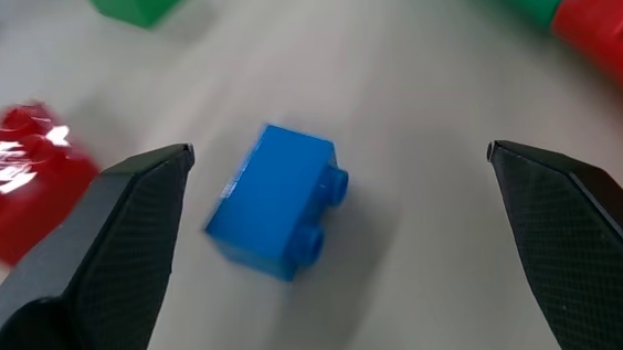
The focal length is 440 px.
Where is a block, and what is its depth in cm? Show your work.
Pixel: (275, 201)
Opposite edges: (251, 267), (308, 134)
Size in the image = √((308 - 251)² + (267 - 134)²) = 145 px
Physical size ≈ 3.5 cm
Distance = focal length · physical size / size in the image = 440 · 3.5 / 145 = 10.6 cm
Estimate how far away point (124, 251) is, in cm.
6.6
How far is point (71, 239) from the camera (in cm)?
6.1
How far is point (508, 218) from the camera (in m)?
0.10
